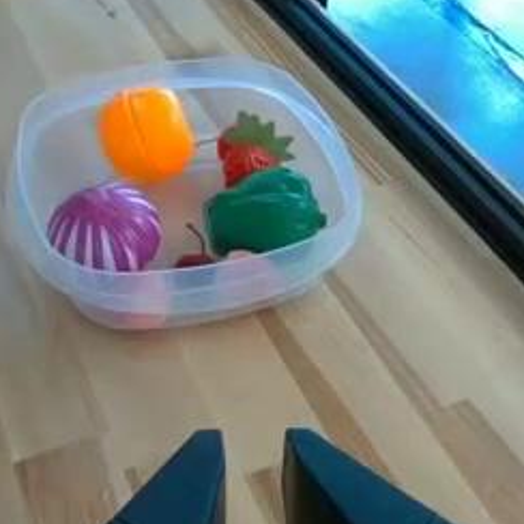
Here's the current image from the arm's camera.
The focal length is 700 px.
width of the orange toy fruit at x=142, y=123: 4.8 centimeters
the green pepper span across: 5.5 centimeters
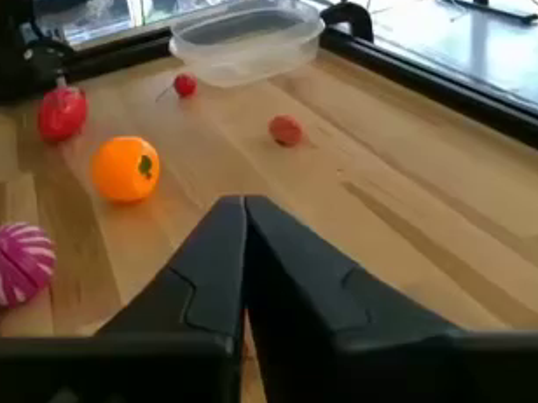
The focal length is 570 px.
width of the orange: 5.4 centimeters
